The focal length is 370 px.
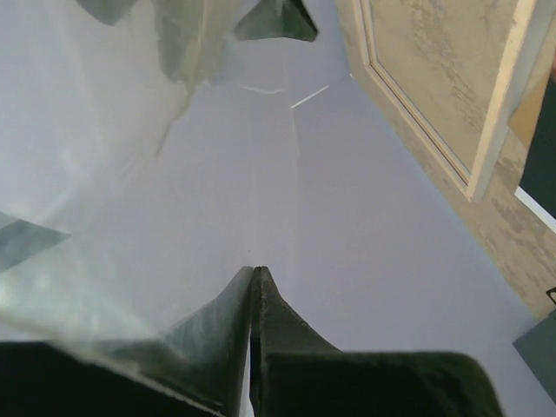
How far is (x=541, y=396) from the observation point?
1.953 ft

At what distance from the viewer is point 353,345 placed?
72.8 centimetres

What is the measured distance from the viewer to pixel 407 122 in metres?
0.700

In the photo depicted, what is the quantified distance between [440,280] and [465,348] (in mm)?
127

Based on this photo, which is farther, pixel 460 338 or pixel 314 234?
pixel 314 234

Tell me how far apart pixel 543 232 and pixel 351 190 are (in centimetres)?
44.6

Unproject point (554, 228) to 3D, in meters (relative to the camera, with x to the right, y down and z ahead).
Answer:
(0.296, 0.022, 0.399)

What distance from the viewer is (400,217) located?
792 millimetres

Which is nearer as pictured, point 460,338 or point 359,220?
point 460,338

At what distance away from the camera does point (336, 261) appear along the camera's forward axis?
806 mm

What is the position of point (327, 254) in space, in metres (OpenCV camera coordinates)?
(0.109, 0.100, 0.820)

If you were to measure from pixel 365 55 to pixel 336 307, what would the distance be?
0.502 m

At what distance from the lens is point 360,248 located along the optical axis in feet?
2.622

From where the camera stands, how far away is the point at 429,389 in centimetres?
3.1

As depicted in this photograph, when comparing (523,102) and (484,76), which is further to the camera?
(484,76)

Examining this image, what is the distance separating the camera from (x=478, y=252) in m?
0.707

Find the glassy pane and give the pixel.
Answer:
[116,218]

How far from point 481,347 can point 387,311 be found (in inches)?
6.62
